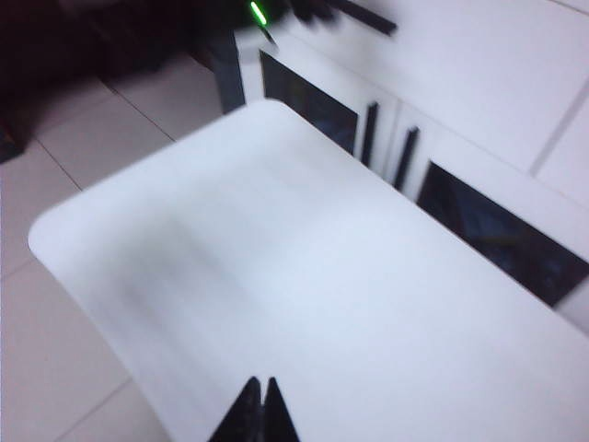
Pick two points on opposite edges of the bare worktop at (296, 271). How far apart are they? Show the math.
True size ≈ 61.1 cm
Edges: (50, 271), (500, 271)
Apparent size = 500 - 50 = 450 px
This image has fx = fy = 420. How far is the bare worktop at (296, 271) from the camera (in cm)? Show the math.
Depth = focal length · true size / apparent size = 420 · 61.1 / 450 = 57.0 cm
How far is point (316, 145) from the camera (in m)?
0.71
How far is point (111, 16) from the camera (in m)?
0.38
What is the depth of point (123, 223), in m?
0.62
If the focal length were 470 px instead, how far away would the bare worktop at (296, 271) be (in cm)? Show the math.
Depth = focal length · true size / apparent size = 470 · 61.1 / 450 = 63.8 cm
